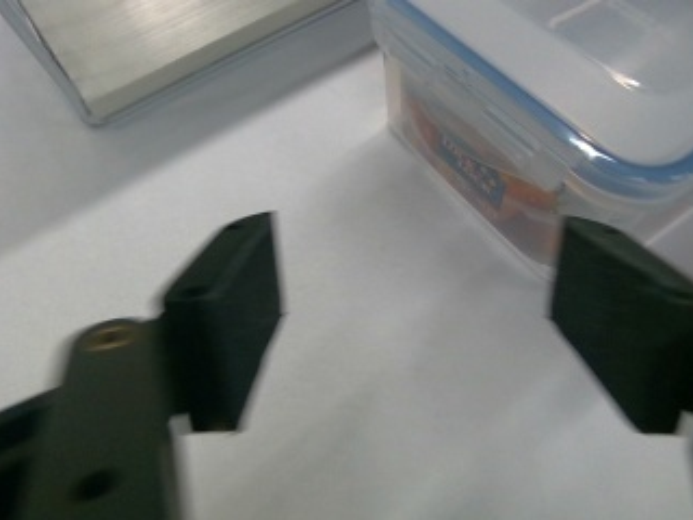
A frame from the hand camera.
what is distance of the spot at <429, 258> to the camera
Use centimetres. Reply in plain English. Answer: The spot at <429, 258> sits 17.3 centimetres from the camera.
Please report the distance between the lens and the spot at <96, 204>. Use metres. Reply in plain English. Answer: The z-distance from the camera to the spot at <96, 204> is 0.203 metres.
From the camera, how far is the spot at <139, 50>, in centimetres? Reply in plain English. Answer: From where the picture was taken, the spot at <139, 50> is about 22.9 centimetres away.
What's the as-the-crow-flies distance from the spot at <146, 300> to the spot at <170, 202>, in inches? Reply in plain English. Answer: The direct distance between the spot at <146, 300> and the spot at <170, 202> works out to 1.7 inches.
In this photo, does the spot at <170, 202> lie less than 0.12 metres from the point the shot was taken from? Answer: No.
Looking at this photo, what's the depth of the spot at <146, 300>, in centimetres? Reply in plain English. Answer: The camera sees the spot at <146, 300> at a depth of 17.8 centimetres.
